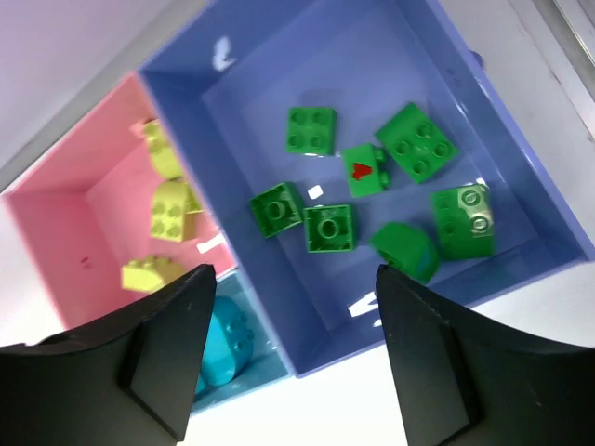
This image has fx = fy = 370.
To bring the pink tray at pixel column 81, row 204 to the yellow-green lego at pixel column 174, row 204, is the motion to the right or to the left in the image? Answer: Right.
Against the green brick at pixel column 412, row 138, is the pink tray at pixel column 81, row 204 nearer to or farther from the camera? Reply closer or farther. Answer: Farther.
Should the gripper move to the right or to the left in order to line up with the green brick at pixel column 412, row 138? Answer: Right.
